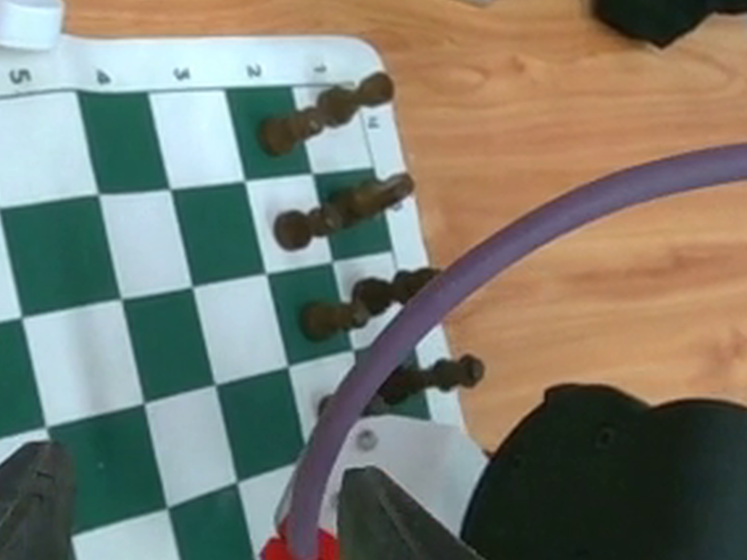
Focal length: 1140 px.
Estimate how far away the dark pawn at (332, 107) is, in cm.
46.4
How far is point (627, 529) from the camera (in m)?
0.201
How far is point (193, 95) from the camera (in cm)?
43.4
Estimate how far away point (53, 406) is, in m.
0.378
